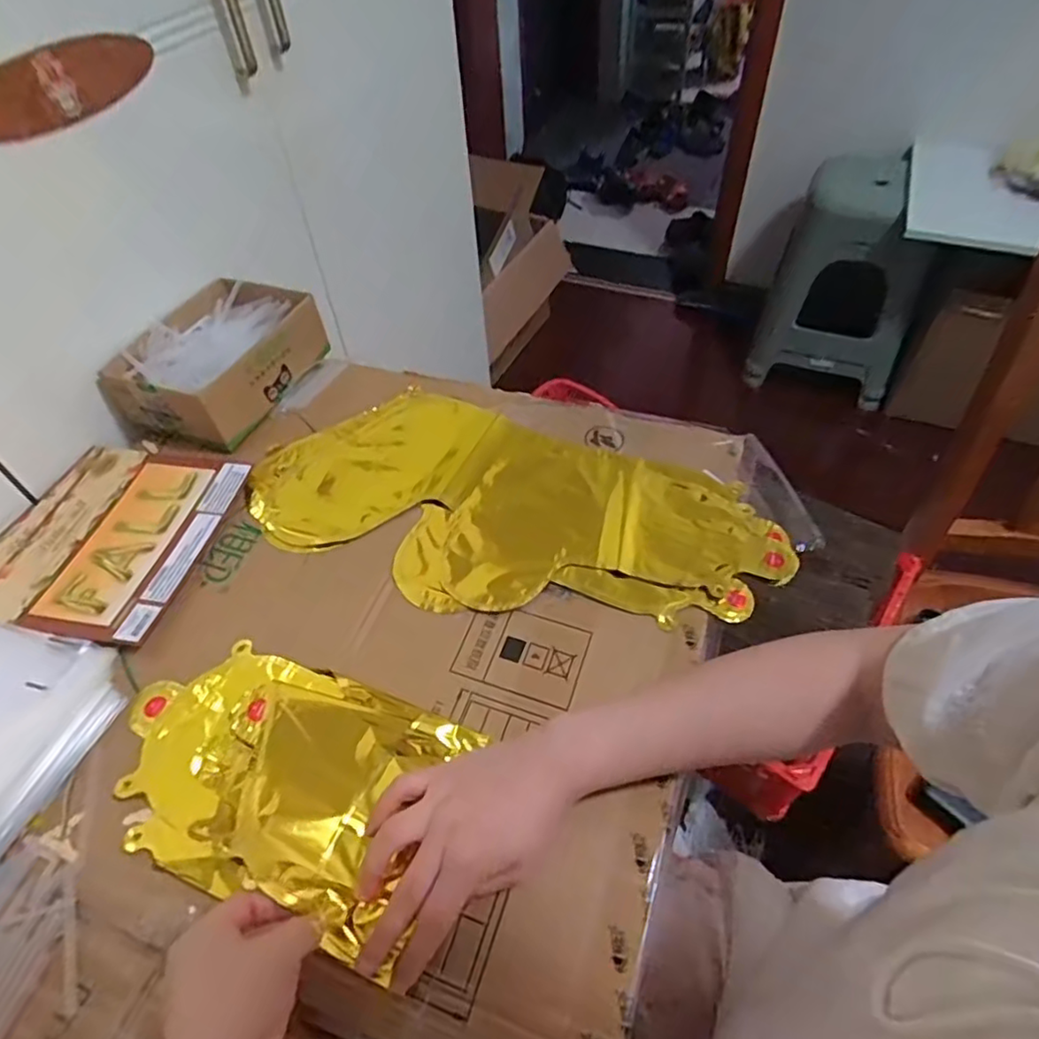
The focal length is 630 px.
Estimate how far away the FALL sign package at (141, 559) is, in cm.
53.7
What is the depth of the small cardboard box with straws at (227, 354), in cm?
64.2
